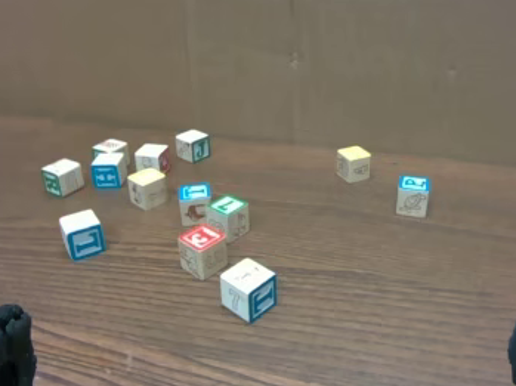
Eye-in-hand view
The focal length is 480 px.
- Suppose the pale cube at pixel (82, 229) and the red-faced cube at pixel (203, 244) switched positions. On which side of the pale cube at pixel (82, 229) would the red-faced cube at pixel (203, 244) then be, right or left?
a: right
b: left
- b: left
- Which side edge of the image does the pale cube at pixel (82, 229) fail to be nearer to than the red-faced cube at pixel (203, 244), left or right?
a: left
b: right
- b: right
